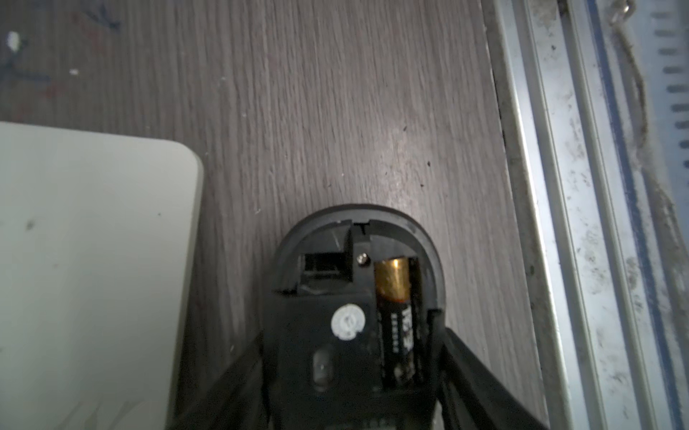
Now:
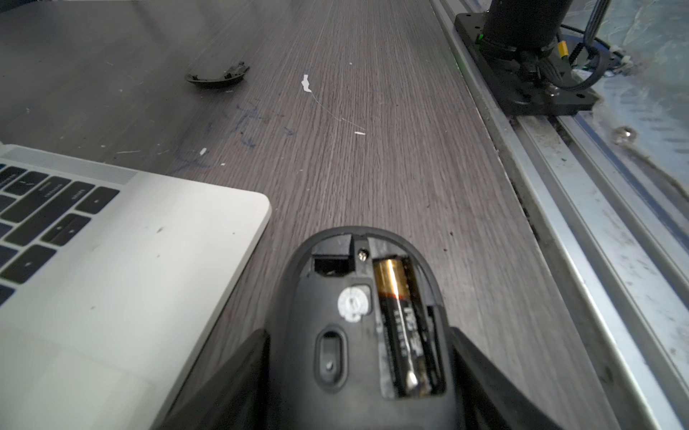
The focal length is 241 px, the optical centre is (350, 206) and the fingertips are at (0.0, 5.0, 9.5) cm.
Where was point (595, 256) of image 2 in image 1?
[550, 170]
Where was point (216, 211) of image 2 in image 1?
[113, 179]
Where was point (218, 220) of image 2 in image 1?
[124, 192]
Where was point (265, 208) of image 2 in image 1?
[193, 169]
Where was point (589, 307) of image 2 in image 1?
[533, 225]
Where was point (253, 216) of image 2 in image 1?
[178, 183]
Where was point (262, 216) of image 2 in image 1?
[194, 182]
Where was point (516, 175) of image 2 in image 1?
[500, 71]
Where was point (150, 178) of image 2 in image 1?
out of view
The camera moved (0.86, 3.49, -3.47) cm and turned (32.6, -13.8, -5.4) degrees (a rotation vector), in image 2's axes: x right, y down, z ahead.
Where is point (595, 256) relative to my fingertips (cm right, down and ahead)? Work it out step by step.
Same point in image 1: (550, 170)
Lens distortion: small
Without the rotation = (550, 170) rotated by (-32.6, 13.8, 5.4) degrees = (711, 360)
Shift in x = 711 - 595 = 116 px
Pixels from centre = 711 - 350 = 361 px
Depth = (focal length · move right - pixels from centre · move ahead) / shift = (241 · 0.86 - 361 · (-3.47)) / 116 = (207.26 - (-1252.67)) / 116 = 1459.93 / 116 = 12.6 cm
Right of the camera = (x - centre x) · depth / focal length = (595 - 350) · 12.6 / 241 = 12.8 cm
Down from the camera = (y - centre y) · depth / focal length = (256 - 206) · 12.6 / 241 = 2.6 cm
From the fingertips = (right, down, depth) - fingertips = (12.8, 2.6, 12.6) - (0.0, 5.0, 9.5) = (12.8, -2.4, 3.1) cm
Is that point where the fingertips would close? no
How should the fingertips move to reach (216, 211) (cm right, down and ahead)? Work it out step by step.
Same point in image 1: (113, 179)
Lens distortion: small
Without the rotation = (113, 179) rotated by (-32.6, 13.8, 5.4) degrees = (192, 298)
Shift in y = 298 - 211 = 87 px
Pixels from centre = 298 - 206 = 92 px
Depth = (focal length · move down - pixels from centre · move ahead) / shift = (241 · 3.49 - 92 · (-3.47)) / 87 = (841.09 - (-319.24)) / 87 = 1160.33 / 87 = 13.3 cm
Right of the camera = (x - centre x) · depth / focal length = (216 - 350) · 13.3 / 241 = -7.4 cm
Down from the camera = (y - centre y) · depth / focal length = (211 - 206) · 13.3 / 241 = 0.3 cm
From the fingertips = (right, down, depth) - fingertips = (-7.4, 0.3, 13.3) - (0.0, 5.0, 9.5) = (-7.4, -4.7, 3.8) cm
Is that point where the fingertips would close? no
